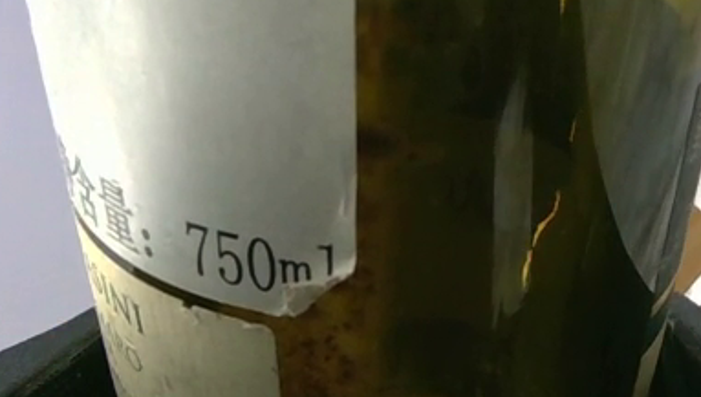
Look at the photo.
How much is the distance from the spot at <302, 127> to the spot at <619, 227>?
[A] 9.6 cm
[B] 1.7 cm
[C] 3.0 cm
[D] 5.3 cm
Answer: [C] 3.0 cm
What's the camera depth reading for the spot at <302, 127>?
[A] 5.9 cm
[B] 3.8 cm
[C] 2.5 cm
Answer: [A] 5.9 cm
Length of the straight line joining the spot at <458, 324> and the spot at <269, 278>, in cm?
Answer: 1.7 cm
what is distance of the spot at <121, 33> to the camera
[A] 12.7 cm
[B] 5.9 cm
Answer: [B] 5.9 cm
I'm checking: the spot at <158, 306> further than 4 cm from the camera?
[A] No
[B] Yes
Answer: [B] Yes
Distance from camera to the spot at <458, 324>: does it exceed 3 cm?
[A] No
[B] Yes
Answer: [B] Yes
